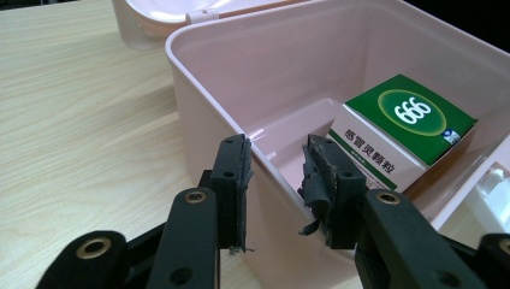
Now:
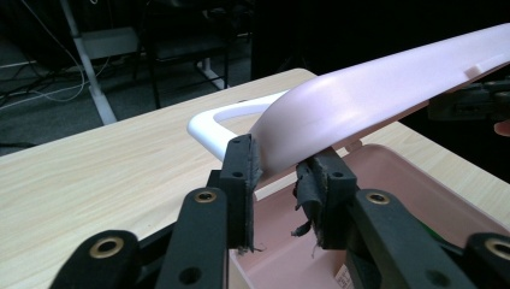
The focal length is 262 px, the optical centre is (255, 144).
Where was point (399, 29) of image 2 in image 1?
out of view
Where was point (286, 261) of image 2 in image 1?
[262, 141]
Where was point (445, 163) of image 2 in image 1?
hidden
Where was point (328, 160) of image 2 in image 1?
on the gripper
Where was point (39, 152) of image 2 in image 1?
out of view
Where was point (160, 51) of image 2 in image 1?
out of view
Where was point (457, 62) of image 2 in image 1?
out of view
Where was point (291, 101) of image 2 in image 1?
out of view
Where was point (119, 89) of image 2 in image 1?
hidden
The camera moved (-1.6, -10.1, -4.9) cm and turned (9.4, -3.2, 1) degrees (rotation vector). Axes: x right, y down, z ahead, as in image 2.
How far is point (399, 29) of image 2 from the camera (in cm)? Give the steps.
Match in image 1: out of view, so can't triangulate
Estimated depth ≈ 84.6 cm
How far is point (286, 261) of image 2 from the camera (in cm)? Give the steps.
Match in image 1: (262, 141)
Lens distortion: small
With the camera's turn undone = (262, 141) rotated by (-9.4, 3.2, -1) degrees = (277, 184)
Parallax in y = 184 − 261 = -77 px
Pixels from centre = 184 − 144 = 40 px
Depth = (focal length × move down − pixels from centre × move ahead) / parallax = (262 × (-10.1) − 40 × (-4.9)) / (-77) = (-2646.2 − (-196)) / (-77) = -2450.2 / (-77) = 31.8 cm
